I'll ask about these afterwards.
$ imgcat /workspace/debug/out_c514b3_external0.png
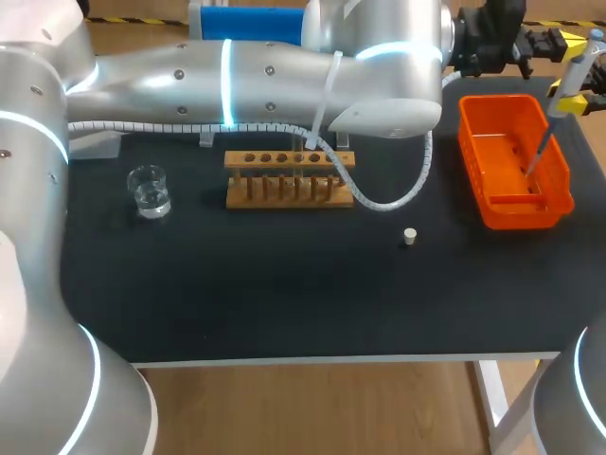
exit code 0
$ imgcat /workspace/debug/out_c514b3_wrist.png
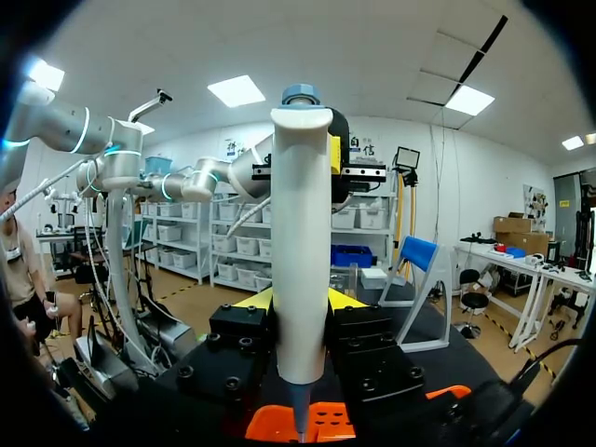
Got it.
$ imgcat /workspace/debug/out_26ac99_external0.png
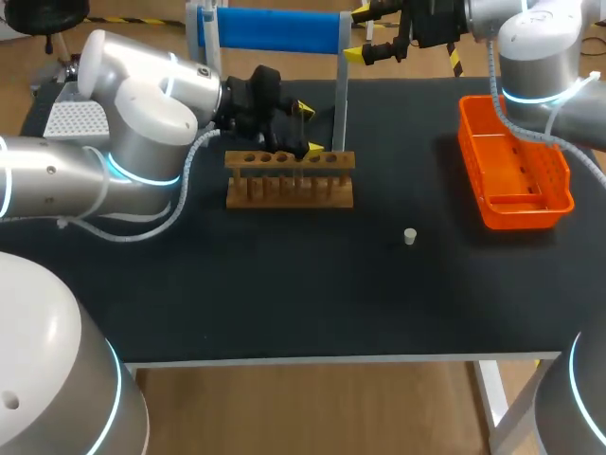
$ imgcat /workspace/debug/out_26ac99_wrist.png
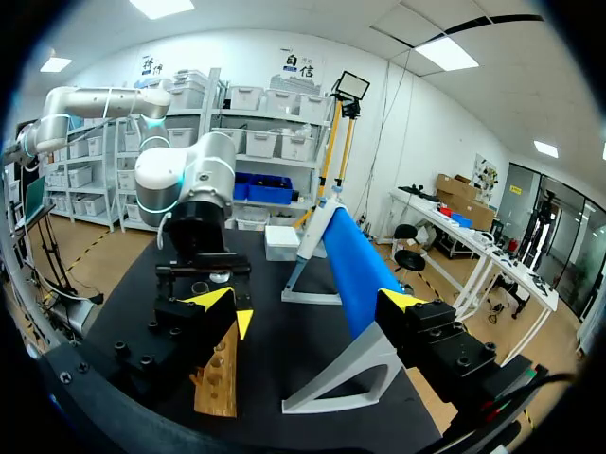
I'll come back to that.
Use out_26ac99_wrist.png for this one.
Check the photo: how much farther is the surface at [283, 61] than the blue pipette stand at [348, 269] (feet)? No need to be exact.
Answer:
About 5 feet.
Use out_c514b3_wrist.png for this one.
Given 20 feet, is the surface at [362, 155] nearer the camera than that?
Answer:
Yes.
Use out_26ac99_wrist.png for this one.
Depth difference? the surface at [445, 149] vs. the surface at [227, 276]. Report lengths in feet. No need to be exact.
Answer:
About 7 feet.
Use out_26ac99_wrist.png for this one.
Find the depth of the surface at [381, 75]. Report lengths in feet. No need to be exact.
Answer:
About 7 feet.
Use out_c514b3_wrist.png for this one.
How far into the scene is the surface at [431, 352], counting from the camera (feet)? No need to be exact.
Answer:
About 1 foot.
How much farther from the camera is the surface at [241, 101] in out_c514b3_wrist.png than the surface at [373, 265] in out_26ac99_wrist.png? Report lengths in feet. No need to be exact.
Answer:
7 feet.
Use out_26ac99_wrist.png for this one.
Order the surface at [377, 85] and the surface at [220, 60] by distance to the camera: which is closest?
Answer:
The surface at [220, 60].
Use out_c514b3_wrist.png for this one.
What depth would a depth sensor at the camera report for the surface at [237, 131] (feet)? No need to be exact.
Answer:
About 10 feet.
